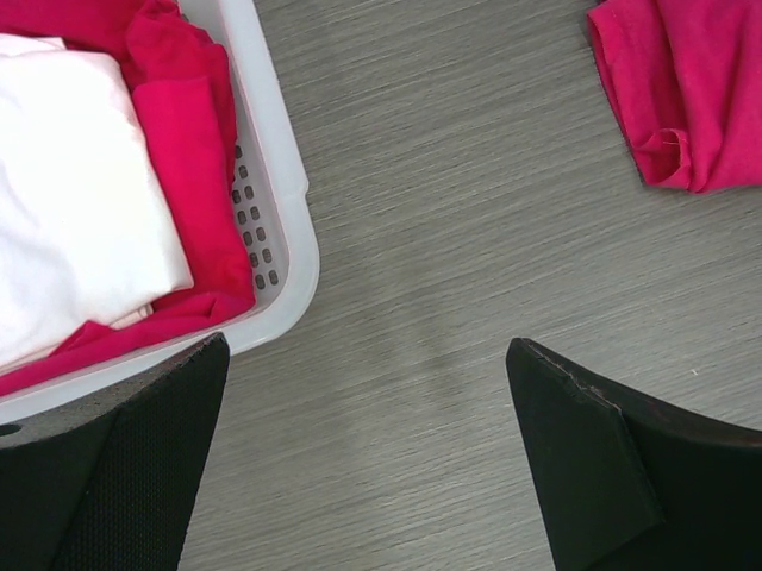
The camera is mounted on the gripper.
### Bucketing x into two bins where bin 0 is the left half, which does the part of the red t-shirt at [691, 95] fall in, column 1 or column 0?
column 1

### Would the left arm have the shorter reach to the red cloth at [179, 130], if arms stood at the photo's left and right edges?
yes

